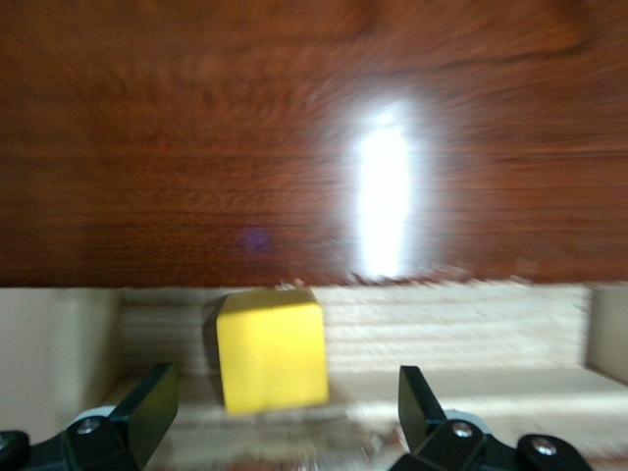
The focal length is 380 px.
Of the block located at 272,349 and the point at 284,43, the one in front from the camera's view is the point at 284,43.
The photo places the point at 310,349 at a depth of 7.4 inches.
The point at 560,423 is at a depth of 8.0 inches.
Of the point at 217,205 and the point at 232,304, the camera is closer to the point at 217,205.
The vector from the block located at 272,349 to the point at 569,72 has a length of 6.9 inches.
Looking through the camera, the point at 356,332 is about 9.4 inches away.
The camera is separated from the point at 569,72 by 5.9 inches.
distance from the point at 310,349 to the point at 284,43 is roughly 5.4 inches
